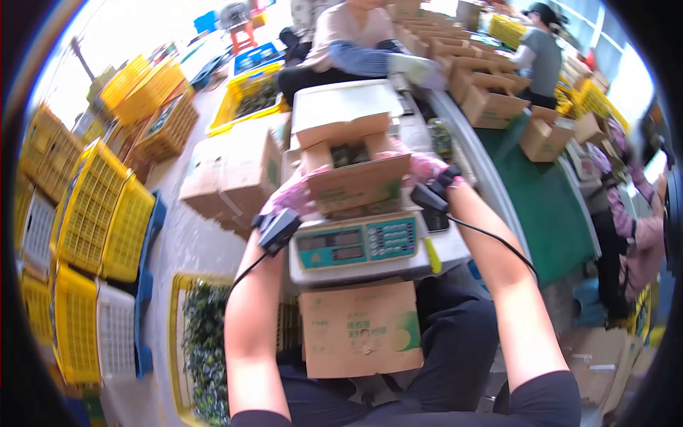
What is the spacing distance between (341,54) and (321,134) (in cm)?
48.1

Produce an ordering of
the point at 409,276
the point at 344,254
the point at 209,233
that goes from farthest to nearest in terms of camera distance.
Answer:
the point at 209,233 > the point at 409,276 > the point at 344,254

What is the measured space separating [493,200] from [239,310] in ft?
2.183

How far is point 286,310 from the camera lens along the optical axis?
0.667 meters

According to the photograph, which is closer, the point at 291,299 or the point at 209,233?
the point at 291,299

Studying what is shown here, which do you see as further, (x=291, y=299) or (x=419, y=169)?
(x=291, y=299)

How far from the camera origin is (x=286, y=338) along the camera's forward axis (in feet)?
2.052

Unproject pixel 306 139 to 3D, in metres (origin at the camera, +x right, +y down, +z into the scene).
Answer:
(-0.078, -0.159, 0.400)

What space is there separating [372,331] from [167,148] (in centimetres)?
185.9

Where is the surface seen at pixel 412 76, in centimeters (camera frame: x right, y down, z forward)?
(22.3, -49.3, 60.7)

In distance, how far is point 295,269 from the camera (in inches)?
21.79

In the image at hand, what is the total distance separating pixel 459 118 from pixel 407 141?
22.4 cm

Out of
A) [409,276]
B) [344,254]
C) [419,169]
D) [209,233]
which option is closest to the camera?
[419,169]

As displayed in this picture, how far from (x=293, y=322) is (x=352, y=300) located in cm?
33.6

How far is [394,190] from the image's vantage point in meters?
0.458

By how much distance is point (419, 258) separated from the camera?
54.6cm

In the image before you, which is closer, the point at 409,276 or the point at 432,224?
the point at 432,224

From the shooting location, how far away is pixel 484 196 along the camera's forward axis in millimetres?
570

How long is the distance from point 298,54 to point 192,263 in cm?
173.8

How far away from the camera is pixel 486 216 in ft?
0.955

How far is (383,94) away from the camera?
0.677 meters

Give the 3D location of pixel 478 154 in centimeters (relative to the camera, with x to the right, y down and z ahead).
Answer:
(42.2, -21.5, 59.2)

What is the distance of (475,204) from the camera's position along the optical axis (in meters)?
0.306
